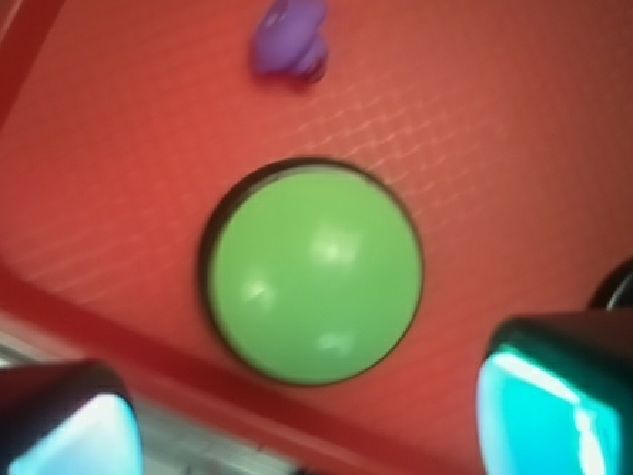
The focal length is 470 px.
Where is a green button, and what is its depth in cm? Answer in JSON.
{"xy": [312, 273], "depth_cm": 15.3}
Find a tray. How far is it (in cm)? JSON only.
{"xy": [54, 157], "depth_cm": 17.9}
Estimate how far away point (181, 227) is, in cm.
18.2
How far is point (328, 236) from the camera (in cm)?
15.4
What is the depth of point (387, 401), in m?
0.186
